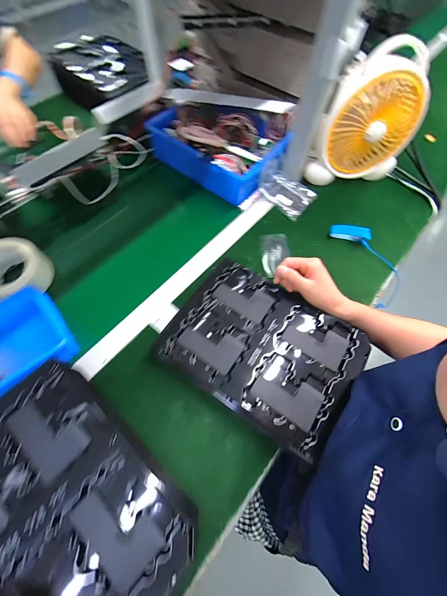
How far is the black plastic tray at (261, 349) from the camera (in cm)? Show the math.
Edge pixels: (183, 304), (344, 405)
Real size ≈ 30.1 cm
Size in pixels = sqrt((344 - 183)^2 + (405 - 304)^2) = 190 px
Focal length ≈ 250 px
Distance from the camera = focal length * real size / size in pixels = 250 * 30.1 / 190 = 39.6 cm
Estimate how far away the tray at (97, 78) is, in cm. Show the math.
Edge pixels: (62, 90), (141, 51)
Real size ≈ 25.4 cm
Size in pixels = sqrt((141 - 62)^2 + (90 - 51)^2) = 88 px
Distance from the camera = focal length * real size / size in pixels = 250 * 25.4 / 88 = 72.2 cm
